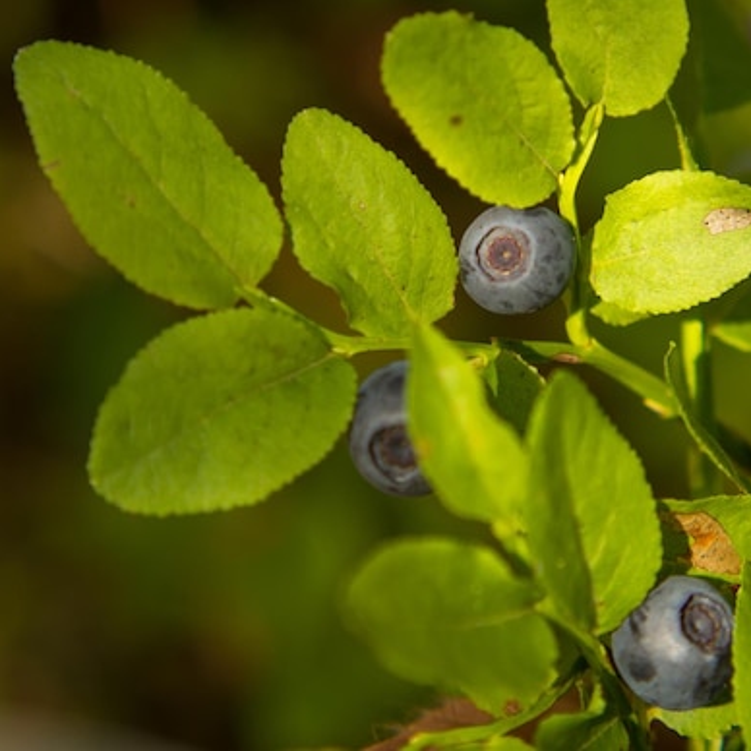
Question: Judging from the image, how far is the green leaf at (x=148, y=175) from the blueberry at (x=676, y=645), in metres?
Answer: 0.042

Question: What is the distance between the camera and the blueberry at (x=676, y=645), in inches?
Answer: 5.0

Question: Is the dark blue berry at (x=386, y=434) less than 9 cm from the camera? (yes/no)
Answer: No.

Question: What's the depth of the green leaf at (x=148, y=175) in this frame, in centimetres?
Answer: 13.5

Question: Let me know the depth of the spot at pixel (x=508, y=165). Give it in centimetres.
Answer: 14.2

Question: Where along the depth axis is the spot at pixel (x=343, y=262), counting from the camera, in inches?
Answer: 5.4

